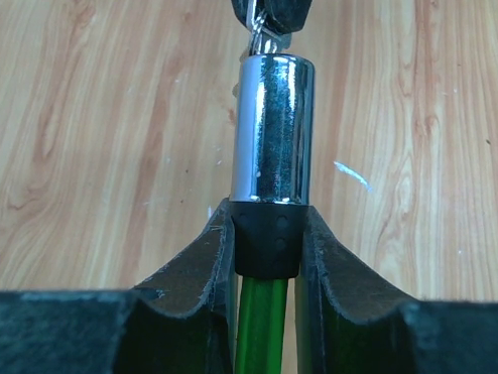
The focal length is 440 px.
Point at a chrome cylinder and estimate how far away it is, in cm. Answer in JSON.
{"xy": [271, 174], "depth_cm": 11.0}
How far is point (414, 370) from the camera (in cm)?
3.1
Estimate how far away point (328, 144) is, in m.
0.322
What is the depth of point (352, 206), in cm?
30.4
